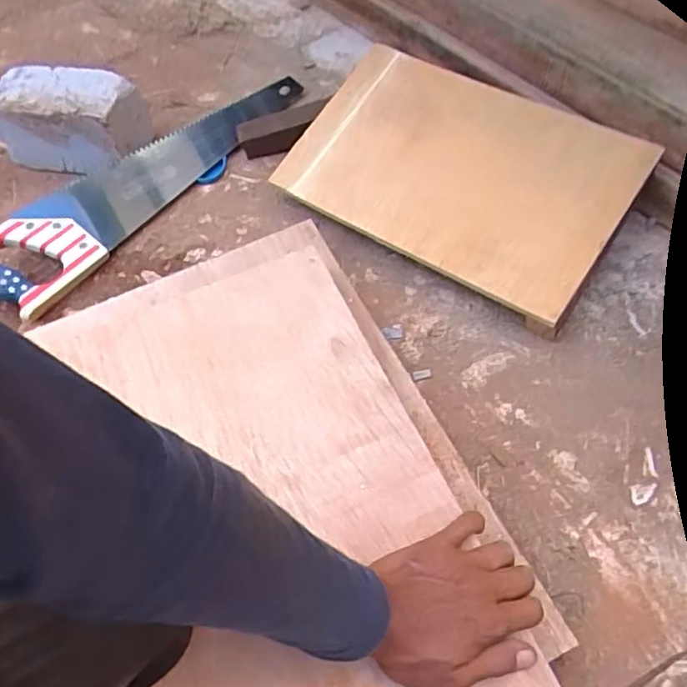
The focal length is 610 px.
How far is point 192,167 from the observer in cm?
82.6

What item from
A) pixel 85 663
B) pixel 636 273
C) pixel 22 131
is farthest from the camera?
pixel 22 131

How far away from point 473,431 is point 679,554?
0.705 ft

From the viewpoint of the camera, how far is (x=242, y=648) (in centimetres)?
42.9

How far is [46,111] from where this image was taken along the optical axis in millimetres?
783

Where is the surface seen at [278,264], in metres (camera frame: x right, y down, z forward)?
(-0.065, -0.080, 0.613)

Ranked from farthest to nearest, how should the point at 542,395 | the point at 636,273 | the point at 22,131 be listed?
1. the point at 22,131
2. the point at 636,273
3. the point at 542,395

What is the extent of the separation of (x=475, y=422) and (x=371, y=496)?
0.622 ft

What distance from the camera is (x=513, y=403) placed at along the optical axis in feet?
2.13

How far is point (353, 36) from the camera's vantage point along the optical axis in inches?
39.56

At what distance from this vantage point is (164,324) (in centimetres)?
59.1

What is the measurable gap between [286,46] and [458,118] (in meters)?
0.45

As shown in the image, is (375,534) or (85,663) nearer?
(85,663)

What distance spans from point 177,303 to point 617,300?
19.75 inches

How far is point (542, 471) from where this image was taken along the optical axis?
609 mm

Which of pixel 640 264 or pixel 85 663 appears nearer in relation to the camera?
pixel 85 663

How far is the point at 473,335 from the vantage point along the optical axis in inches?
27.35

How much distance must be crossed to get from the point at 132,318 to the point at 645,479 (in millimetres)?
534

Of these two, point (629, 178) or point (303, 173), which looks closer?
point (629, 178)

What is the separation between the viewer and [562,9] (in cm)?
71.0

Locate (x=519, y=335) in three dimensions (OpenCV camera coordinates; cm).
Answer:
(20.0, -0.9, 69.1)

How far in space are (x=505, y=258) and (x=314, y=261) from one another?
0.22 meters

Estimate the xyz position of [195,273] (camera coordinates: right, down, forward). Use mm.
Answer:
(-165, -78, 675)
